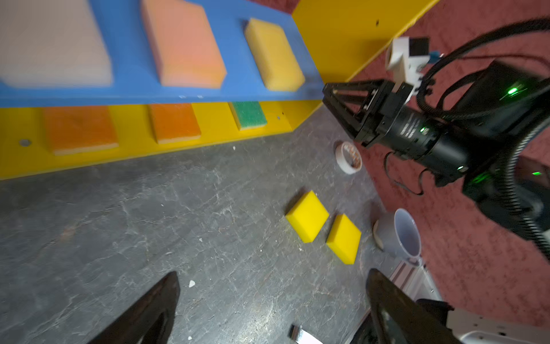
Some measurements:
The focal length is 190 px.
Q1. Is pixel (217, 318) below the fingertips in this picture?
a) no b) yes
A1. b

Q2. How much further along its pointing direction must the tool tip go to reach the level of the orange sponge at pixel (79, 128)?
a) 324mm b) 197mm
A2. b

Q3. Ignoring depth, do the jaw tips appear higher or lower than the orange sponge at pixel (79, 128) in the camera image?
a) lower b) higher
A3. a

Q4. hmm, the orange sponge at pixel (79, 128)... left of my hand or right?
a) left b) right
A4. a

